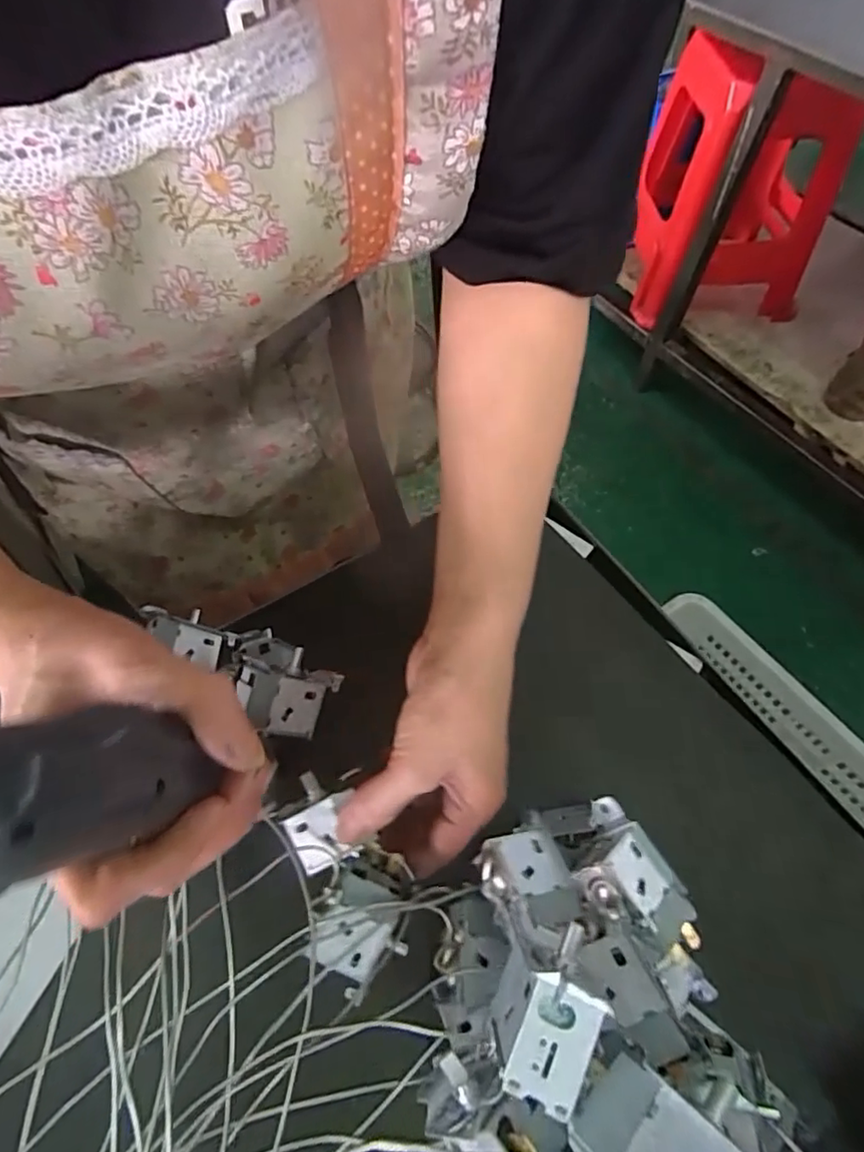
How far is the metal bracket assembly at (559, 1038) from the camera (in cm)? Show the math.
Opposite edges: (559, 973), (514, 1097)
Actual span ≈ 4.4 cm
Apparent span = √((559 - 514)² + (1097 - 973)²) = 132 px
Focal length ≈ 590 px
Depth = focal length × actual span / apparent span = 590 × 4.4 / 132 = 19.7 cm
